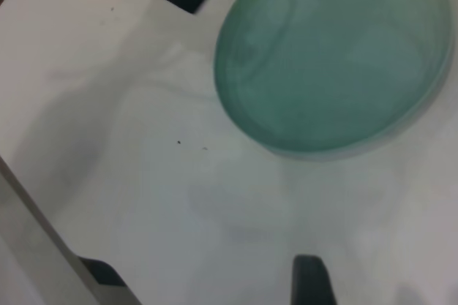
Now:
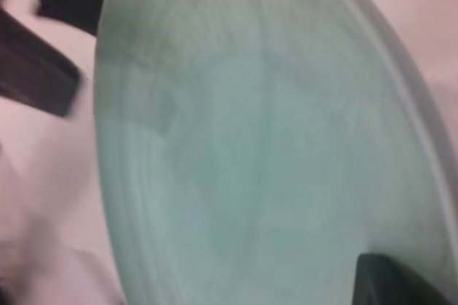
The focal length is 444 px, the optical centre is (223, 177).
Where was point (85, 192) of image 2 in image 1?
[104, 197]
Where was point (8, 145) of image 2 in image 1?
[5, 143]
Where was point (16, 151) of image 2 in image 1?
[15, 150]
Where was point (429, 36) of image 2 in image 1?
out of view
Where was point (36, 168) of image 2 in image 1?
[41, 169]
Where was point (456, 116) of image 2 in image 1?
out of view
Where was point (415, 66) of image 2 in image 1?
out of view
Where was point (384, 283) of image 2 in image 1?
on the gripper
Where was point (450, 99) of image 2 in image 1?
out of view
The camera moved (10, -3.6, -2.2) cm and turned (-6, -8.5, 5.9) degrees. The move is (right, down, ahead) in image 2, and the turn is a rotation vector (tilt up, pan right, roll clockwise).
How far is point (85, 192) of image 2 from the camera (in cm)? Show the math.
In image 1: (104, 197)
Lens distortion: small
With the camera's turn undone = (104, 197) rotated by (6, 8.5, -5.9) degrees = (173, 159)
Disparity in x = 173 − 85 = 88 px
Pixels from centre = 173 − 223 = -50 px
Depth = (focal length × move right − pixels from centre × move ahead) / disparity = (444 × 10 − (-50) × (-2.2)) / 88 = (4440 − 110) / 88 = 4330 / 88 = 49.2 cm
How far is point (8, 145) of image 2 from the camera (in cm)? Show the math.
In image 1: (5, 143)
Lens distortion: small
With the camera's turn undone = (5, 143) rotated by (6, 8.5, -5.9) degrees = (75, 117)
Disparity in x = 75 − 8 = 67 px
Pixels from centre = 75 − 223 = -148 px
Depth = (focal length × move right − pixels from centre × move ahead) / disparity = (444 × 10 − (-148) × (-2.2)) / 67 = (4440 − 325.6) / 67 = 4114.4 / 67 = 61.4 cm
